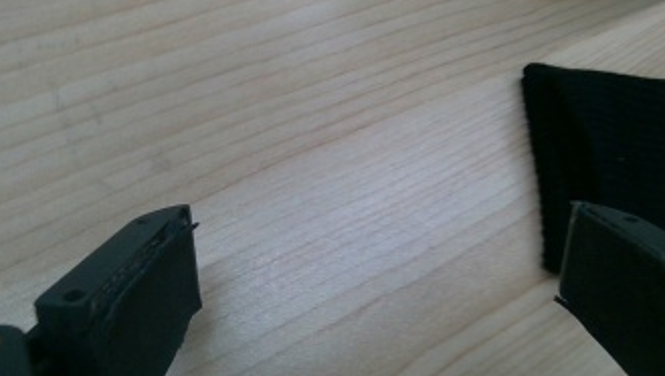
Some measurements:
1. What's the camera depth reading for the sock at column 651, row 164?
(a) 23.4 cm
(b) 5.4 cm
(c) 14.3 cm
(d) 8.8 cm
(c) 14.3 cm
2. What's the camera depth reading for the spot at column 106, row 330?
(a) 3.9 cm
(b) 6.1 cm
(b) 6.1 cm
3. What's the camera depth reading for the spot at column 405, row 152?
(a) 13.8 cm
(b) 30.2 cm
(a) 13.8 cm
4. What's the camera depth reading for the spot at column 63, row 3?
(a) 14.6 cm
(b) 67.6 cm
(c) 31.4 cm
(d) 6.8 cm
(a) 14.6 cm
